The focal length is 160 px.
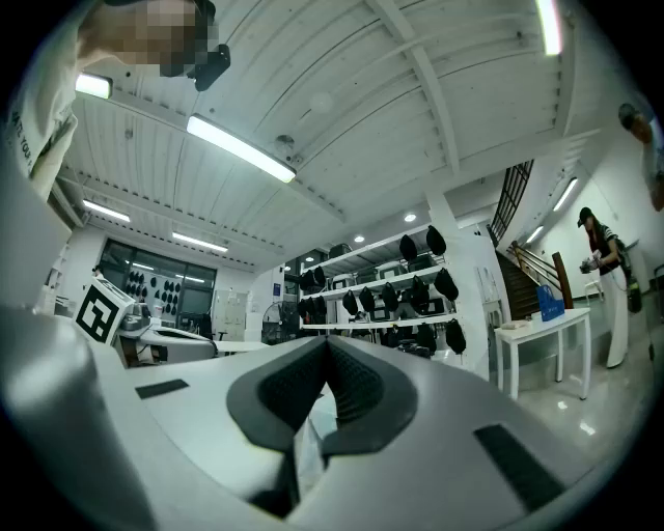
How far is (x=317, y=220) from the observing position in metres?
2.925

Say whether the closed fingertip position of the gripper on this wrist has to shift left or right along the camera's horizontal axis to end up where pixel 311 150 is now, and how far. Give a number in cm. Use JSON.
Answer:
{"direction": "left", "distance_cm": 20.2}

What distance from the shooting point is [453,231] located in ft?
4.968

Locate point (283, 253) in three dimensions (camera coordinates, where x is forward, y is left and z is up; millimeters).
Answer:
(4035, 1208, 218)

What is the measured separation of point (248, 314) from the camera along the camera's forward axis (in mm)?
4183

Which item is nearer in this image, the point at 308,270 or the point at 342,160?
the point at 342,160

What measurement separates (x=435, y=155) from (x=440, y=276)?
1.661 m

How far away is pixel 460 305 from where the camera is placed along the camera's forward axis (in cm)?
100.4

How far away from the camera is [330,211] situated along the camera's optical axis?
248.6 centimetres

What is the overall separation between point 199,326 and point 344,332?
3222 millimetres

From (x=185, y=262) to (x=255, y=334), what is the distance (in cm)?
300.5

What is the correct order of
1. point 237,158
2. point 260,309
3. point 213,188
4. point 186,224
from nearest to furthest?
point 237,158, point 213,188, point 186,224, point 260,309

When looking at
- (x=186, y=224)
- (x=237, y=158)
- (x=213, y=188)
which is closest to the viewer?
(x=237, y=158)

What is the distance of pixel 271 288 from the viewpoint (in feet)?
16.643

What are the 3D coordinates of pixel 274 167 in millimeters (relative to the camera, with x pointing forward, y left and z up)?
(1428, 568, 973)

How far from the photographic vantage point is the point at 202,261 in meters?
3.905

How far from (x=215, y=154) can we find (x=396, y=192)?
2.580m

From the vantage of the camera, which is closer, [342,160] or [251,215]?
[342,160]

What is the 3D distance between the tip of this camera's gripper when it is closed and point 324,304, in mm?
1928

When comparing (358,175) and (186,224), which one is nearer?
(358,175)

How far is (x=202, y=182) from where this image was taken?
1.791 meters

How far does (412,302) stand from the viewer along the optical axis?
4.045 feet

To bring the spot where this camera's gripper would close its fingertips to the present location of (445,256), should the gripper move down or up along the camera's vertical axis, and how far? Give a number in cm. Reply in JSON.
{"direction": "up", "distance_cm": 9.7}

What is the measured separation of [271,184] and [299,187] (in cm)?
41.8

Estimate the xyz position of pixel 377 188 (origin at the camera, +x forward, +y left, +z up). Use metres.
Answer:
(2.202, -0.721, 1.119)

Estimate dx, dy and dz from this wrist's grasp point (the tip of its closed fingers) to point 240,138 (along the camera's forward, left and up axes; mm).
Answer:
(987, 806, 1177)

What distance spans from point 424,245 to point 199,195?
133.13 inches
